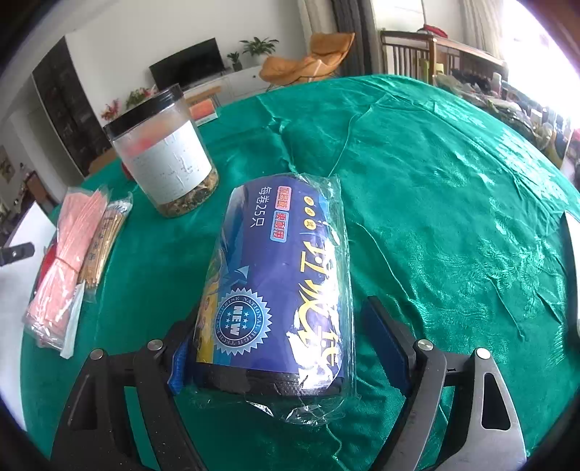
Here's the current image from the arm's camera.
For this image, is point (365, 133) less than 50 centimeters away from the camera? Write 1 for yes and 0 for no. 1
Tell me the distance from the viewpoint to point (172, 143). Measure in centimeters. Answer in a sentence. The z-distance from the camera to point (172, 143) is 16.0 centimeters.
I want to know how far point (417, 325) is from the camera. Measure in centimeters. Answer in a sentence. In camera coordinates, point (417, 325) has a depth of 9.9 centimeters.
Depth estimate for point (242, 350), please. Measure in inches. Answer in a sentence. The camera is separated from point (242, 350) by 2.6 inches.
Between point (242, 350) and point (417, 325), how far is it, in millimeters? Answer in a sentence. From point (417, 325) to point (242, 350) it is 91 millimeters.
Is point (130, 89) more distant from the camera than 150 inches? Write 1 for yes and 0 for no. 0
